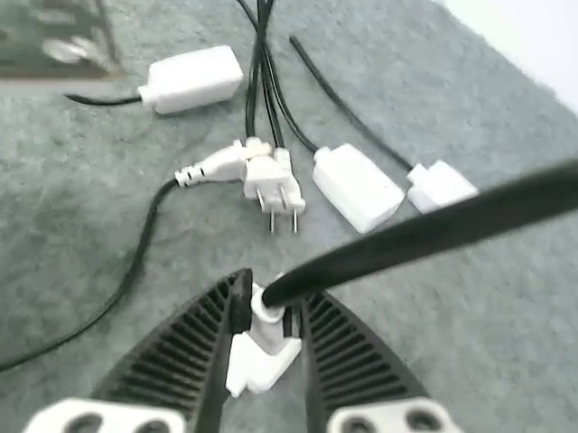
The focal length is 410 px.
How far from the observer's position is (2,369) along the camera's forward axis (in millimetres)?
165

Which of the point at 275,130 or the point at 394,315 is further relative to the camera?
the point at 275,130

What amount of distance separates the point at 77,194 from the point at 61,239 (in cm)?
2.4

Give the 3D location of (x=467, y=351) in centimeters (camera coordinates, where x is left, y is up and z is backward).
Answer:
(-9.5, -7.6, -23.0)

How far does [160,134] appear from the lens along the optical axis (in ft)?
0.754

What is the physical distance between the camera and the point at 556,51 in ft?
1.124

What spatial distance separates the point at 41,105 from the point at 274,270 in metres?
0.151

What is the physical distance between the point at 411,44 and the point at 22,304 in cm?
31.4

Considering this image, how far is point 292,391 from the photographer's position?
195 millimetres

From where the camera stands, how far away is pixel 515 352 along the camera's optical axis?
23.8cm

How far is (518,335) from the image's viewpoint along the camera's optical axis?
0.244 meters

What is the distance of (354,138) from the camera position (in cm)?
27.0

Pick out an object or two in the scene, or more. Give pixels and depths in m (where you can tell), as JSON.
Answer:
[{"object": "pronged plug", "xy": [275, 186], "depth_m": 0.214}, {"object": "white plug", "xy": [260, 354]}, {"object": "side plug", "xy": [210, 167], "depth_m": 0.216}]

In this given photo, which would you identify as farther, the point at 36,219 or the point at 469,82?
the point at 469,82

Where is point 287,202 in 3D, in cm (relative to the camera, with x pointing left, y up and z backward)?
(0.5, 0.8, -22.1)

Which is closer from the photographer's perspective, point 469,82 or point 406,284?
point 406,284

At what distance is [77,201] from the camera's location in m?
0.202

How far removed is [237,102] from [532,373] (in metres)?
0.238
